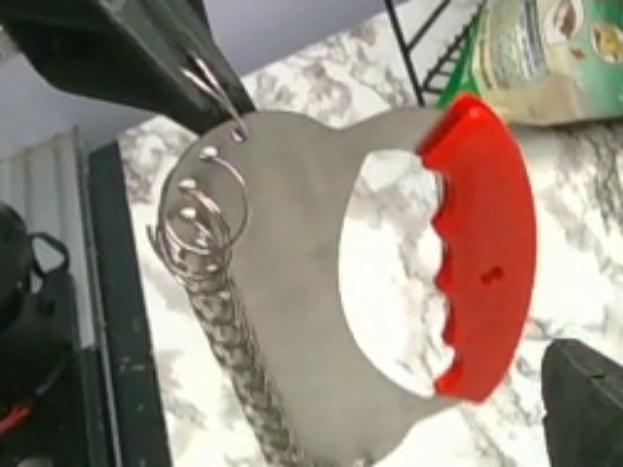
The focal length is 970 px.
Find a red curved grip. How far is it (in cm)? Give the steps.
Location: (483, 223)
Endpoints: (444, 249), (535, 242)
Size in the image = √((535 - 444)² + (249 - 242)²) = 91 px
Actual size ≈ 2.1 cm
Distance = focal length · actual size / size in the image = 970 · 2.1 / 91 = 22.4 cm
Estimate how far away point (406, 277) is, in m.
0.60
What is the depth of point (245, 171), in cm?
21.8
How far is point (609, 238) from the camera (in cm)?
56.2
